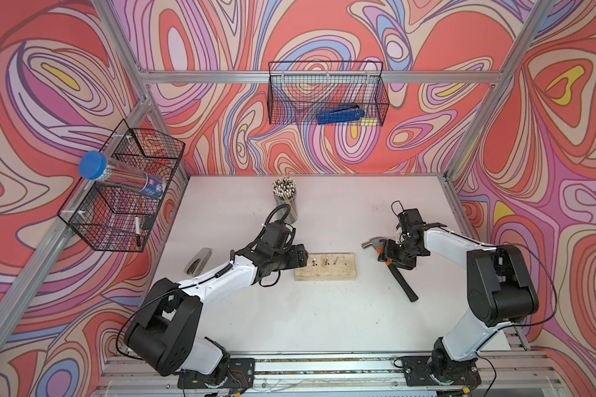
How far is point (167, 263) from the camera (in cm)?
95.4
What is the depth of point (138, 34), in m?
0.82
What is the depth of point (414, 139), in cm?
114.3
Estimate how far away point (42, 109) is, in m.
0.59
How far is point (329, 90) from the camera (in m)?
0.98
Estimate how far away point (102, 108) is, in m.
0.76
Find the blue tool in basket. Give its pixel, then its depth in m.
(332, 114), 0.834 m
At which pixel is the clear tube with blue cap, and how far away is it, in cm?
(96, 165), 62.6 cm
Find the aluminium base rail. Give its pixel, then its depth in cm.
(281, 386), 73.5 cm
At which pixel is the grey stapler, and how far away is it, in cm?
(196, 264), 93.4 cm
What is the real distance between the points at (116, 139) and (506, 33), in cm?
119.7
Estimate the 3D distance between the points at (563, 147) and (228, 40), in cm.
98.1
